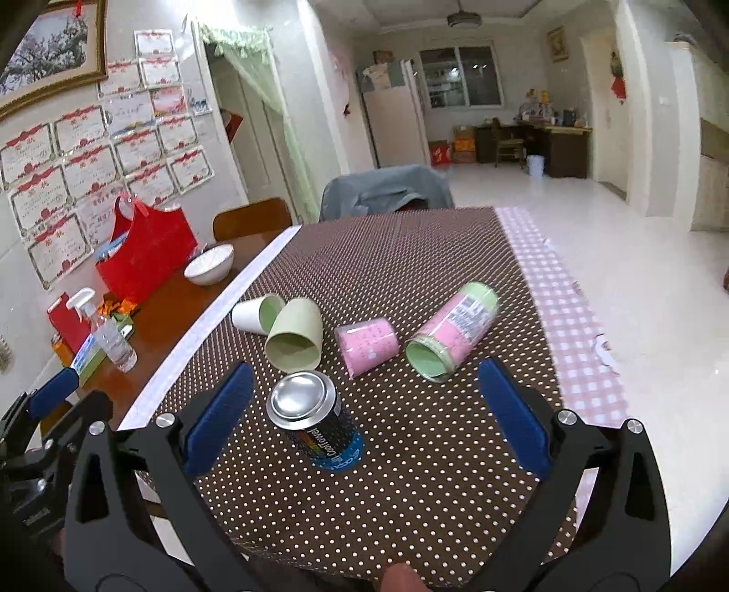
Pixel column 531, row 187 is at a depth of 281 cm.
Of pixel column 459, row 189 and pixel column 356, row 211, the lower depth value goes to pixel column 356, row 211.
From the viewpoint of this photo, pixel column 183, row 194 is 116 cm away.
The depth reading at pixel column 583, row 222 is 192 cm.
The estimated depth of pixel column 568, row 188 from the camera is 262 cm.
